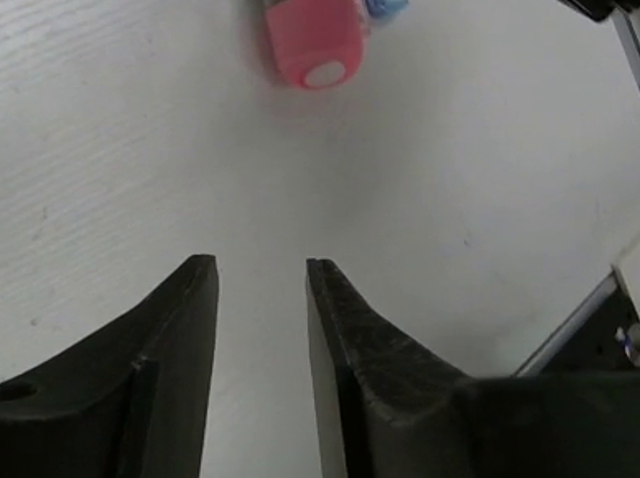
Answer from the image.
range to pixel (x=157, y=275) (millimetres) ... 275
pixel (x=578, y=107) depth (millimetres) ... 448
camera depth of pixel (x=204, y=265) (millimetres) ... 137
Euclidean pixel (x=611, y=92)–pixel (x=157, y=275) (millimetres) ... 363
